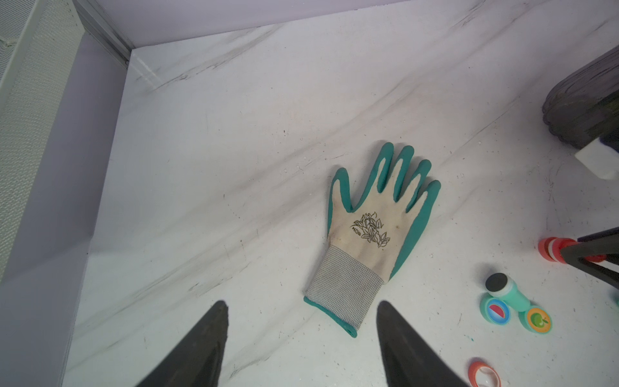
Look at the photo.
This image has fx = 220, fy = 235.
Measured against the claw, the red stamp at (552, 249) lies right.
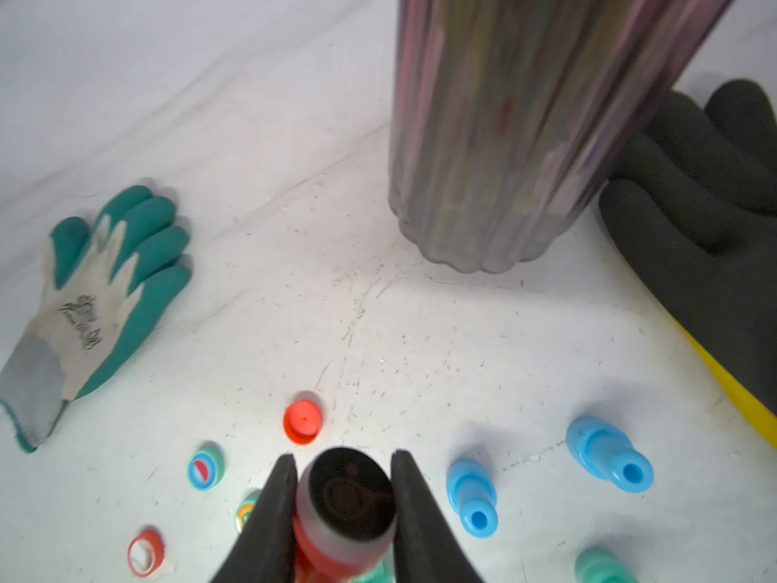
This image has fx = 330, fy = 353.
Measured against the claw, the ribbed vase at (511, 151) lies right.
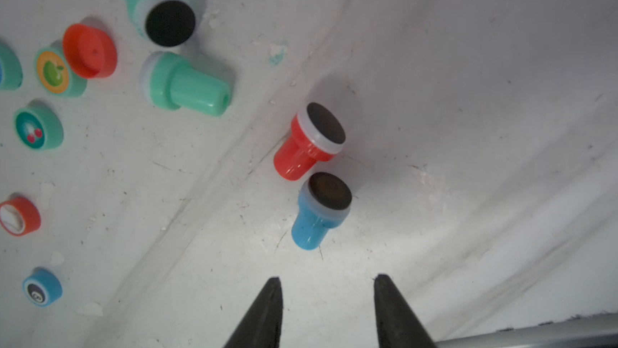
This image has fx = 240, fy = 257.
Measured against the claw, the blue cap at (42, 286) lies left.
